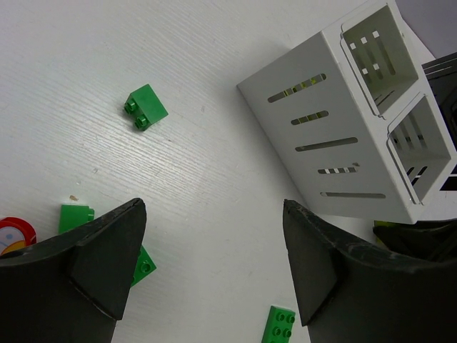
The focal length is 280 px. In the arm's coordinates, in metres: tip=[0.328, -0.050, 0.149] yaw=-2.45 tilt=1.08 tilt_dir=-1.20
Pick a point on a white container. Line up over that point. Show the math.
White container: at (346, 110)
Spot straight below the gripper: (146, 205)
Error right in the picture ≈ 0.132 m
Error up in the picture ≈ 0.079 m
Picture right, in the arm's axes = (cos(yaw), sin(yaw)) = (cos(-2.45), sin(-2.45)) = (-0.770, -0.638)
Picture up, in the arm's axes = (-sin(yaw), cos(yaw)) = (0.638, -0.770)
Move = error right × picture right + error up × picture up = 0.132 × (-0.770, -0.638) + 0.079 × (0.638, -0.770) = (-0.051, -0.145) m
New position = tip + move = (0.328, -0.050) + (-0.051, -0.145) = (0.277, -0.195) m
Length of the move = √((-0.051)² + (-0.145)²) = 0.154 m
Already lined up (within 0.02 m)? 0.154 ≥ 0.02, so no
